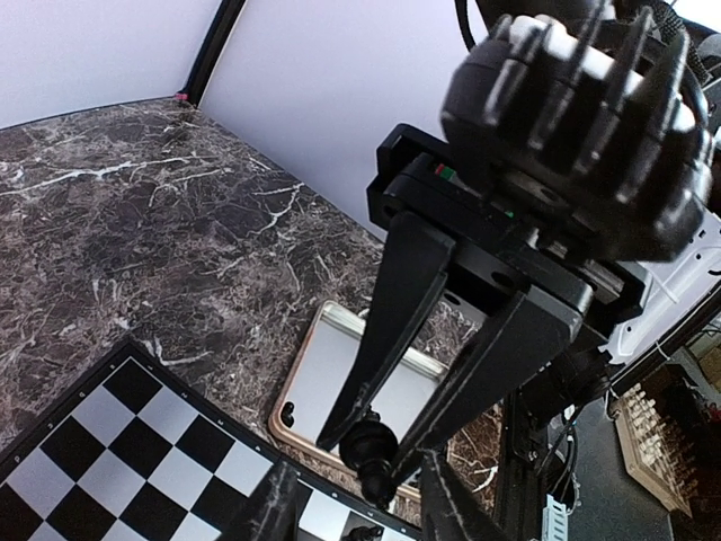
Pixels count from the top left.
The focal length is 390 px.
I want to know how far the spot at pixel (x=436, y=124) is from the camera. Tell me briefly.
Around 56.7 cm.
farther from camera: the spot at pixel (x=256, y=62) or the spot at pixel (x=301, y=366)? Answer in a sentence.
My answer is the spot at pixel (x=256, y=62).
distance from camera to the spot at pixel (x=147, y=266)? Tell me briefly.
32.4 cm from the camera.
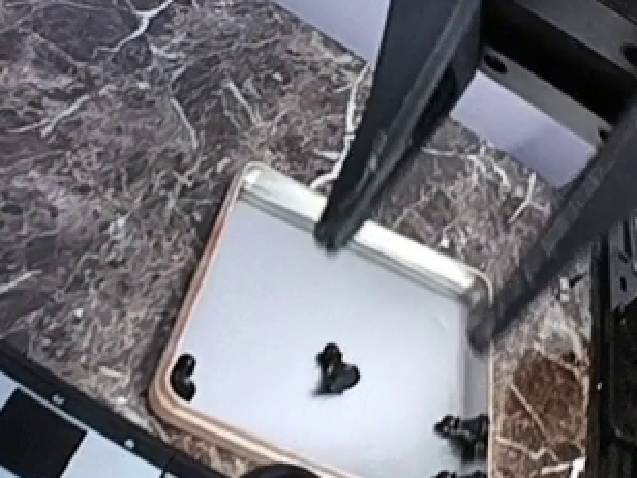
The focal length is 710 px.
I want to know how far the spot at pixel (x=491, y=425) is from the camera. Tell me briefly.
Around 37.5 cm.
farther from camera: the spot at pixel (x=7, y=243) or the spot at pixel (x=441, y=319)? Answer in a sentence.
My answer is the spot at pixel (x=441, y=319).
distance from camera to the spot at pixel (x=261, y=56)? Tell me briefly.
50.2 cm from the camera.
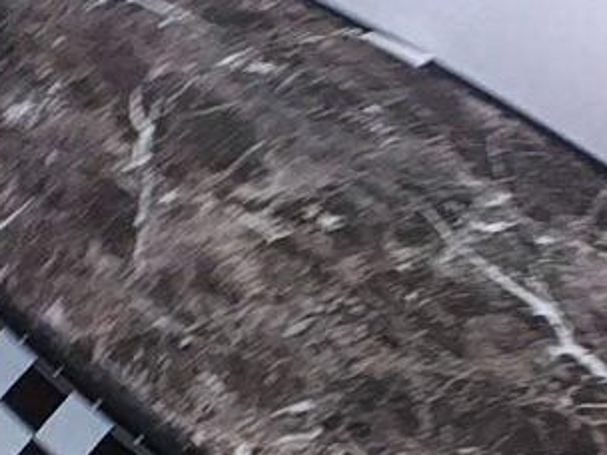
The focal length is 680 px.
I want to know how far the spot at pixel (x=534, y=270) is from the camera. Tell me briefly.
Around 42.8 cm.
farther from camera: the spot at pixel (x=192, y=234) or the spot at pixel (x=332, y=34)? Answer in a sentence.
My answer is the spot at pixel (x=332, y=34).
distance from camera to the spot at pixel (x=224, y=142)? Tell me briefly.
48.5 cm from the camera.
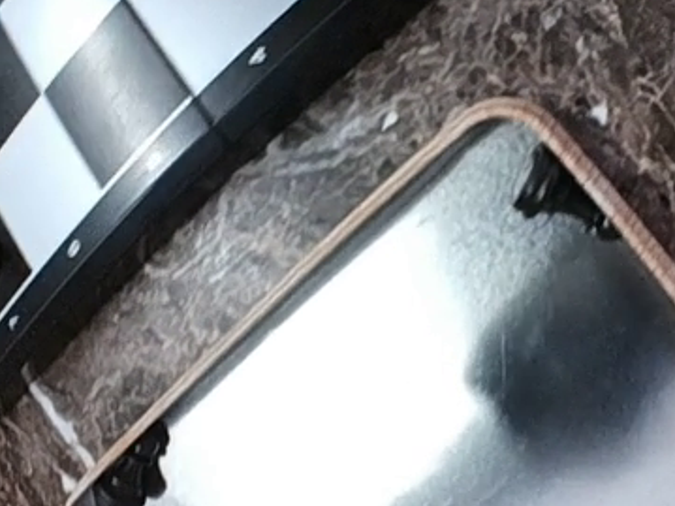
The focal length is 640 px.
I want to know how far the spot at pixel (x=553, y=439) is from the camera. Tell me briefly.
Around 13.3 cm.
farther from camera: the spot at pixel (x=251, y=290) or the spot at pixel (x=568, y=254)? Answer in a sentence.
My answer is the spot at pixel (x=251, y=290).
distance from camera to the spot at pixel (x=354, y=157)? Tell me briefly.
14.1 cm from the camera.
